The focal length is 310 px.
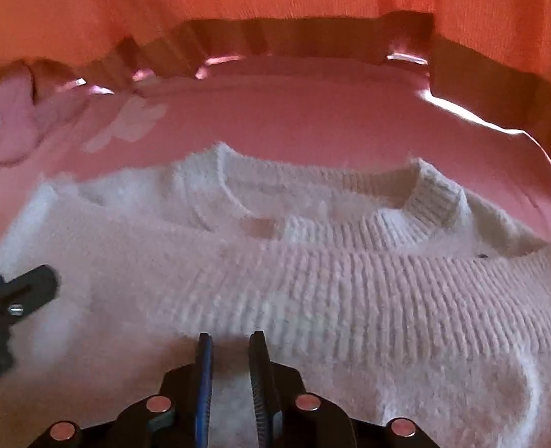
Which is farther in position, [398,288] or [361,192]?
[361,192]

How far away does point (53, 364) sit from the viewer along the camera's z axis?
0.109 meters

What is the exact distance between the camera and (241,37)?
1.084 ft

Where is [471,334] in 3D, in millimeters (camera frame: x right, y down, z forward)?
(90, 44, 113)

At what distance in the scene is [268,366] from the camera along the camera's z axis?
9.2 cm

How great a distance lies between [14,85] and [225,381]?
1.594ft

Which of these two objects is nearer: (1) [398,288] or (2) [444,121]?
(1) [398,288]

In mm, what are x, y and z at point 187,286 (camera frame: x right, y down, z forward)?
(-41, 29, 141)

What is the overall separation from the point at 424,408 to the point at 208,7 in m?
0.394

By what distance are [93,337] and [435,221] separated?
0.198 metres

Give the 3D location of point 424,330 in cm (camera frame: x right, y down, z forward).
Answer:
(6.6, 4.3, 11.8)

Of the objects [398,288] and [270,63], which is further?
[270,63]

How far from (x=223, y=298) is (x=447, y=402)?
0.358ft

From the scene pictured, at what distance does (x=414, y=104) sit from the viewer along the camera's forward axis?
0.288m

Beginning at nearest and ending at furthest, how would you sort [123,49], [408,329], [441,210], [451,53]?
1. [408,329]
2. [441,210]
3. [451,53]
4. [123,49]

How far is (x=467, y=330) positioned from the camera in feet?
0.376

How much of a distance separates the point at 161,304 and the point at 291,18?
320 millimetres

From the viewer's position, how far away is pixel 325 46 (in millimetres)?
323

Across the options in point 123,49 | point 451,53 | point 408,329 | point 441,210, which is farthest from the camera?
point 123,49

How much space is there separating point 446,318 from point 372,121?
0.660 feet

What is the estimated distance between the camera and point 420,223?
173 millimetres

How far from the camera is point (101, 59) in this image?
0.326m

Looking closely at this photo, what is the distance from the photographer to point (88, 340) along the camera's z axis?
0.120 metres
